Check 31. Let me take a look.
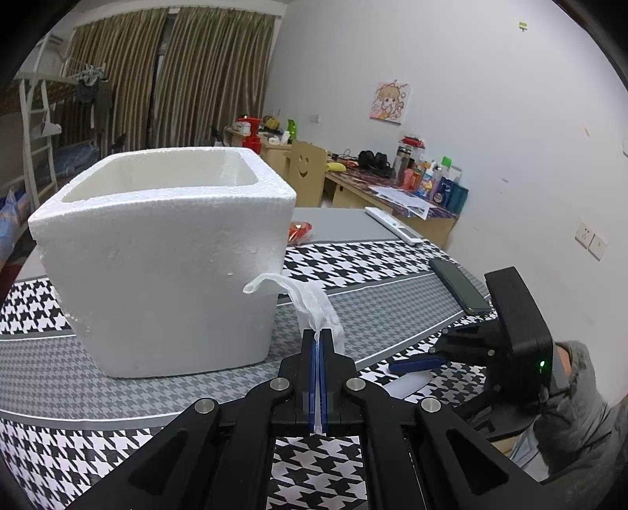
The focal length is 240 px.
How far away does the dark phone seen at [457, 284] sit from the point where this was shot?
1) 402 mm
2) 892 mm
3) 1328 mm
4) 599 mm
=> 1) 402 mm
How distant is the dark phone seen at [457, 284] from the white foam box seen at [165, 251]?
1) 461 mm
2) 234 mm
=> 1) 461 mm
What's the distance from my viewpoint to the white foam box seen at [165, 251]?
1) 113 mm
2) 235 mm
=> 1) 113 mm
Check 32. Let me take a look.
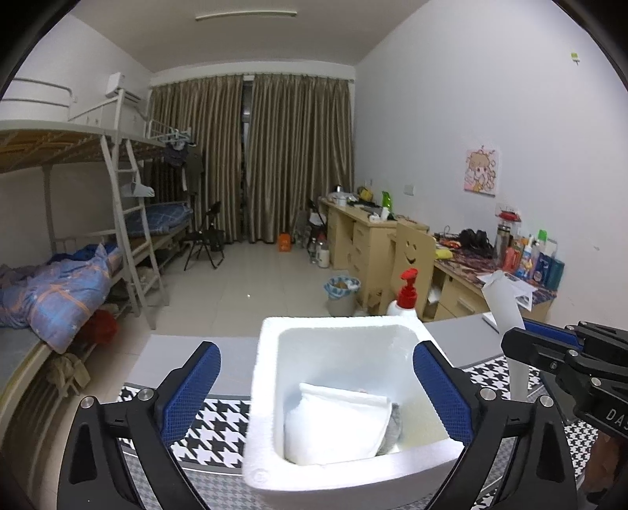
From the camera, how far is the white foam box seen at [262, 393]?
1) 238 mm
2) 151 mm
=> 2) 151 mm
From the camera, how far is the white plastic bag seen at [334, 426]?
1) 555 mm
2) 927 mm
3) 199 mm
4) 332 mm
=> 3) 199 mm
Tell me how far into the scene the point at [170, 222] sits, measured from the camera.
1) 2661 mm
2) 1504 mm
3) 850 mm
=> 1) 2661 mm
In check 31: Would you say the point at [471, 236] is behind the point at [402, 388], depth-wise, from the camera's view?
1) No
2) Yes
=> 2) Yes
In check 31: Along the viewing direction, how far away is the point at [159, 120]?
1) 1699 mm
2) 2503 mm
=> 2) 2503 mm
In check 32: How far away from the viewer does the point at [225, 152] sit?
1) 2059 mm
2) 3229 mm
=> 2) 3229 mm
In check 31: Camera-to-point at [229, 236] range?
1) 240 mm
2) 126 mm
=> 2) 126 mm
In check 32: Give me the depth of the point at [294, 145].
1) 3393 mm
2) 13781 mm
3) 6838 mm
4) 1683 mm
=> 1) 3393 mm
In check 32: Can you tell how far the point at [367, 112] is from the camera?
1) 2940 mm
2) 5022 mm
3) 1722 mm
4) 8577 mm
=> 1) 2940 mm
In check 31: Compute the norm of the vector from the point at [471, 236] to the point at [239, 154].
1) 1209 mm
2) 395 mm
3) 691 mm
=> 1) 1209 mm
